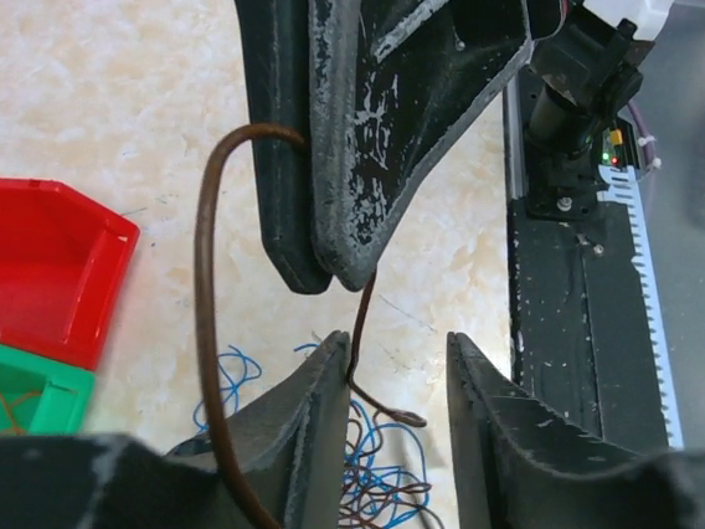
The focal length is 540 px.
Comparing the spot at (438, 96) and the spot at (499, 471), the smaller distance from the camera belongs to the spot at (499, 471).
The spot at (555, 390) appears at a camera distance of 41.3 centimeters.
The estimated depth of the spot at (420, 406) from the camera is 40.6 centimeters.
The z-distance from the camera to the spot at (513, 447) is 7.0 centimeters.
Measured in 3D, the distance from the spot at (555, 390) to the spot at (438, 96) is 36.1 centimeters.
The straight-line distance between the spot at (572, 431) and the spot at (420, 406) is 33.8 centimeters.
